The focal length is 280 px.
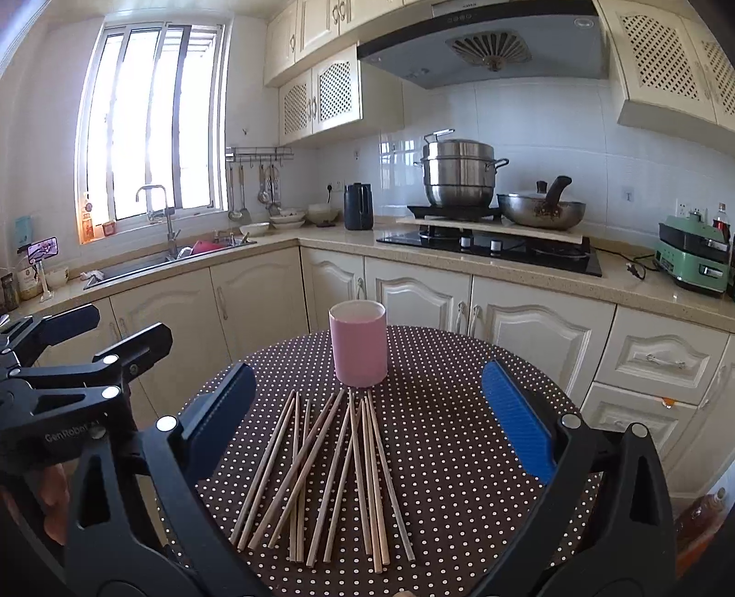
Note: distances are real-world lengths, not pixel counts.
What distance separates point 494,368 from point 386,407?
0.30m

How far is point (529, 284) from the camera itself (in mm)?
677

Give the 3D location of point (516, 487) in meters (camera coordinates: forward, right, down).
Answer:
(0.215, 0.161, 0.218)

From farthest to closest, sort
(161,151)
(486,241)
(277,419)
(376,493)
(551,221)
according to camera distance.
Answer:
(161,151) → (486,241) → (551,221) → (277,419) → (376,493)

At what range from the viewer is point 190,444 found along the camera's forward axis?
0.06 m

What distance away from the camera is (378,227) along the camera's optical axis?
148.6 cm

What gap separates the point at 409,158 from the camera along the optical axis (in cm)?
152.0

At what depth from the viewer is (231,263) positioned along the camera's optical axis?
3.579ft

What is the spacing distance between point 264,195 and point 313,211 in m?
0.36

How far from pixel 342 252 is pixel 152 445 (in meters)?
1.09

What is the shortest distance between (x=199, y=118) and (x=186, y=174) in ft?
1.29

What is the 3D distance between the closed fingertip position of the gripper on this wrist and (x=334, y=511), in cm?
21.1

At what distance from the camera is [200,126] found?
54.26 inches

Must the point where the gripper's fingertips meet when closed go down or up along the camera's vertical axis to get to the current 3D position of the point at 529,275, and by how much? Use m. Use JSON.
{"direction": "up", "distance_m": 0.067}

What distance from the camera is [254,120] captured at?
1.54 meters

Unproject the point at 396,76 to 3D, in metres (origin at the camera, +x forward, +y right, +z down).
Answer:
(1.300, 0.166, -1.221)

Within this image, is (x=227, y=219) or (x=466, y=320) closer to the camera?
(x=466, y=320)

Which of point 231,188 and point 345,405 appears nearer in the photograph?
point 345,405

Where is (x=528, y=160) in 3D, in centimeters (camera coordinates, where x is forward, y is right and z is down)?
(107.4, 75.5, -59.8)

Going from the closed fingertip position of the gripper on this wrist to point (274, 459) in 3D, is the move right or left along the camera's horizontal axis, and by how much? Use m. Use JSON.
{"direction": "left", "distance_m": 0.112}

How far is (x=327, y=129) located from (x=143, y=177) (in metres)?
1.16

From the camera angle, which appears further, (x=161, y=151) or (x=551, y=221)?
(x=161, y=151)

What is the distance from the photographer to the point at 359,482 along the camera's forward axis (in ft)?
0.80

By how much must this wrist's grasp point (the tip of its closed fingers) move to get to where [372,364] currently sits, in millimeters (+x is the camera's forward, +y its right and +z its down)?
(291, 7, 83)

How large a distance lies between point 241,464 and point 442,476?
0.24 meters

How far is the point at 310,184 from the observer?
198.8 centimetres

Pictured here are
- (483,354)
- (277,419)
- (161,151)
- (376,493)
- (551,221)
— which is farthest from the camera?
(161,151)
